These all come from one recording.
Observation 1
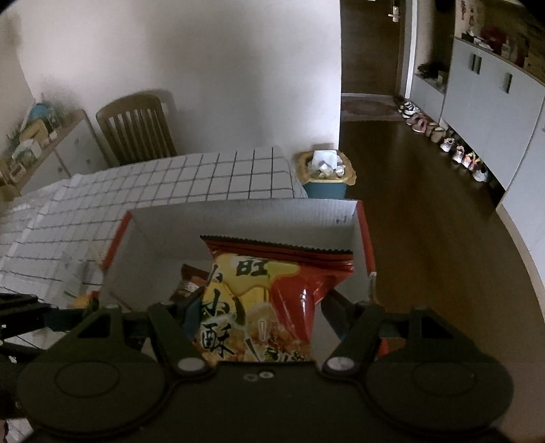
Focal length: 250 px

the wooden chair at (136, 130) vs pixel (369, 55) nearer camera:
The wooden chair at (136, 130).
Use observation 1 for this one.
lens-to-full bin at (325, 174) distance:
112.2 cm.
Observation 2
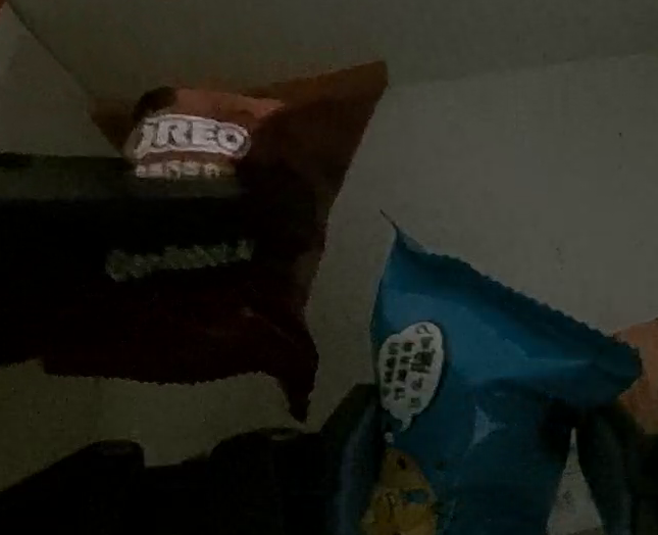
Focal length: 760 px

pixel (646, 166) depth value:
23.2 cm.
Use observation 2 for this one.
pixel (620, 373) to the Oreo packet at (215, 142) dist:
11.1 cm.
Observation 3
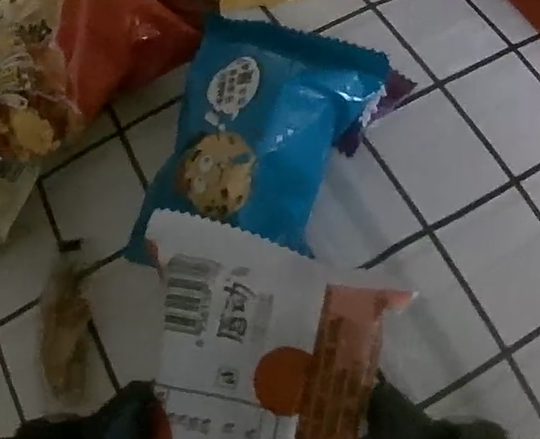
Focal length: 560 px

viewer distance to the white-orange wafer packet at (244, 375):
13.6 cm.
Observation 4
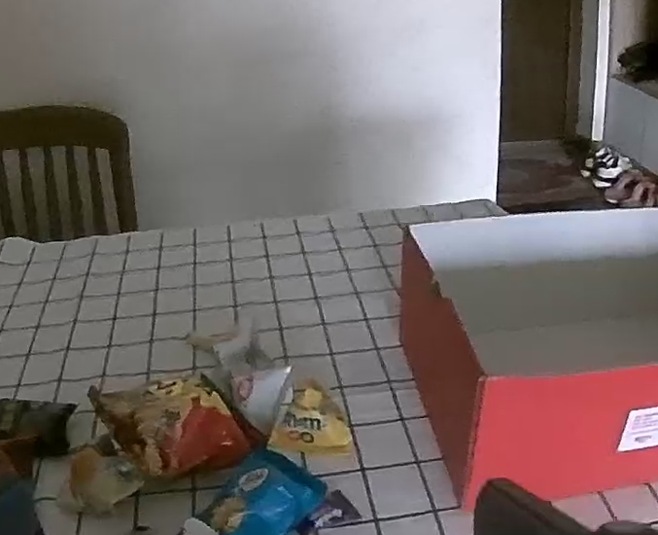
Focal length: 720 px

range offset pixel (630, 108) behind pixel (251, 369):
238.9 cm.
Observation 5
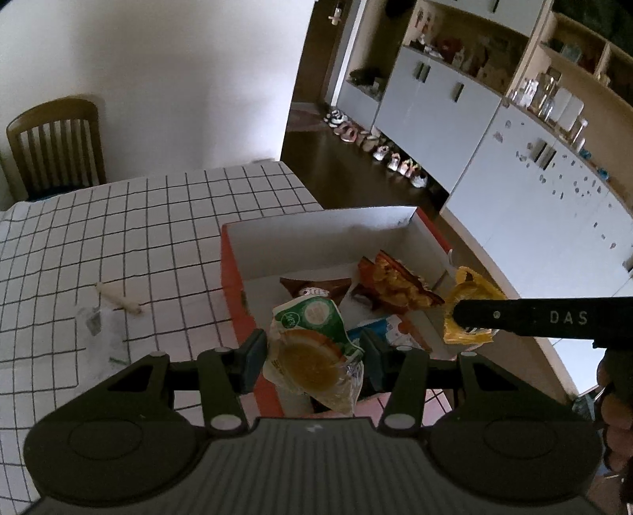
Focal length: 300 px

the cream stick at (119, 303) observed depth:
31.6 cm.
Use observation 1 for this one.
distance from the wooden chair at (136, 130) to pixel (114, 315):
128.2 cm.
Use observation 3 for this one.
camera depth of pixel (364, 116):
18.8 cm.
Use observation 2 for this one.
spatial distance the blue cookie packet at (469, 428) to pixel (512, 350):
1.5 cm.
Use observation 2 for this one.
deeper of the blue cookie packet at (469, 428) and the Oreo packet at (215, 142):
The Oreo packet.
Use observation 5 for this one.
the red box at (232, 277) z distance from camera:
29.1 cm.
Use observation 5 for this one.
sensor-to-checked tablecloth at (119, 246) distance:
37.1 cm.
